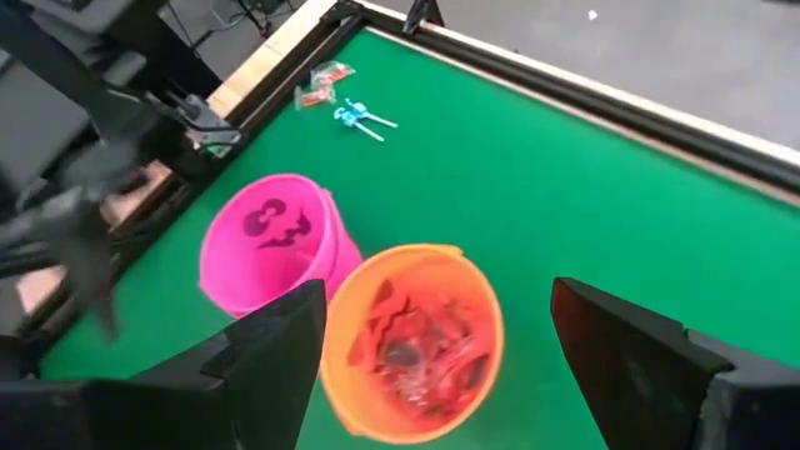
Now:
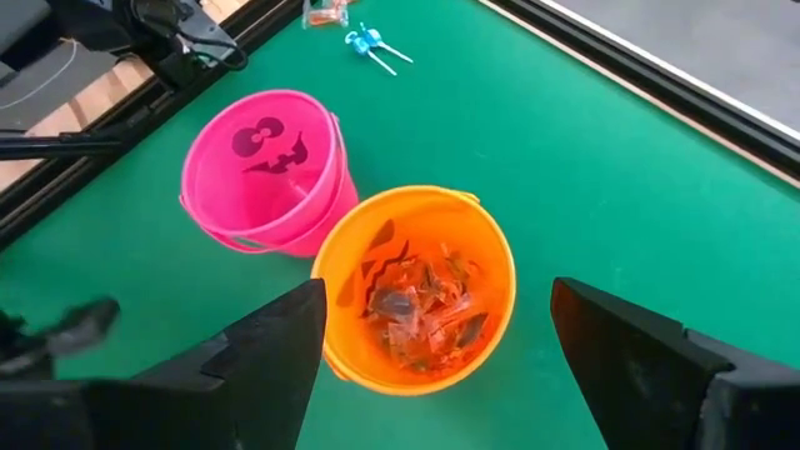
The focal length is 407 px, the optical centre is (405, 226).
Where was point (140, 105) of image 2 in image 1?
[162, 200]
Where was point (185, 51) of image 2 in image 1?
[196, 147]
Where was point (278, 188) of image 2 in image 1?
[287, 259]
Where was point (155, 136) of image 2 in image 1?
[176, 226]
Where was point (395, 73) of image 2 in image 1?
[382, 138]
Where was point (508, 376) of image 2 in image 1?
[521, 413]
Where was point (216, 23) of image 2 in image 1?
[221, 117]
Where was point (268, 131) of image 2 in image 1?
[273, 210]
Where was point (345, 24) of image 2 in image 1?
[333, 101]
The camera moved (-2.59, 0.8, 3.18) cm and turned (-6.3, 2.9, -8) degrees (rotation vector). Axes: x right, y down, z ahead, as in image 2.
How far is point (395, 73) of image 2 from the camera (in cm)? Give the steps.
Match in image 1: (382, 138)
Lens distortion: small
With the camera's turn undone = (382, 138) rotated by (6.3, -2.9, 8) degrees = (376, 86)
Shift in x = 376 − 395 = -19 px
Pixels from centre = 376 − 405 = -29 px
Depth = (focal length × move right − pixels from centre × move ahead) / shift = (407 × (-2.59) − (-29) × 3.18) / (-19) = (-1054.13 − (-92.22)) / (-19) = -961.91 / (-19) = 50.6 cm
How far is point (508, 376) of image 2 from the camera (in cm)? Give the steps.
Match in image 1: (521, 413)
Lens distortion: small
With the camera's turn undone = (521, 413) rotated by (6.3, -2.9, 8) degrees = (472, 371)
Shift in x = 472 − 508 = -36 px
Pixels from centre = 472 − 405 = 67 px
Depth = (focal length × move right − pixels from centre × move ahead) / shift = (407 × (-2.59) − 67 × 3.18) / (-36) = (-1054.13 − 213.06) / (-36) = -1267.19 / (-36) = 35.2 cm
